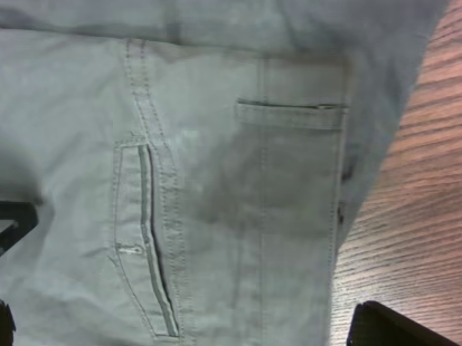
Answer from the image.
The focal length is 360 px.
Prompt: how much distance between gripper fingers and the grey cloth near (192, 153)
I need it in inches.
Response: 5.2

